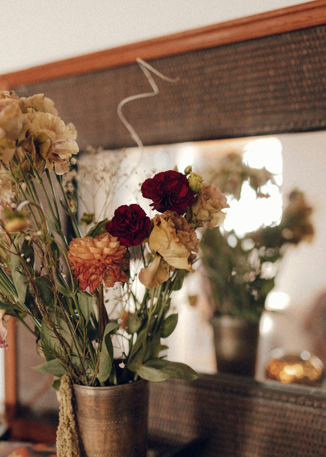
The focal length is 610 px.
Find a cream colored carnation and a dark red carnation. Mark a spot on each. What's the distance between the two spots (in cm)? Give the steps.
Cream colored carnation: pixel (50, 141), depth ≈ 64.2 cm
Dark red carnation: pixel (168, 192), depth ≈ 63.8 cm
Difference across the image ≈ 13.7 cm
Depth difference = 64.2 − 63.8 = 0.4 cm
Straight-line distance = √(difference across the image² + depth difference²) = √(13.7² + 0.4²) = 13.7 cm
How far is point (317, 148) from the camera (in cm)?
79.9
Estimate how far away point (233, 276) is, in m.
0.855
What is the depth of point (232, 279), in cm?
85.5
